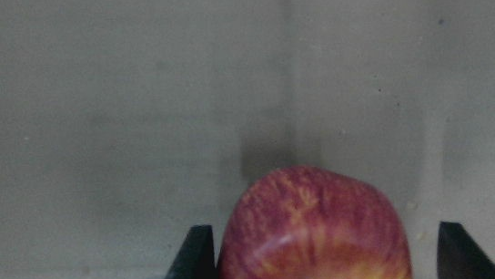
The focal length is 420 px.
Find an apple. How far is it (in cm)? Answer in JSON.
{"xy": [314, 237], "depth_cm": 11.5}
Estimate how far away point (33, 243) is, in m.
0.17
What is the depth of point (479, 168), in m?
0.18
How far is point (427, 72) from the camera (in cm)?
17.3
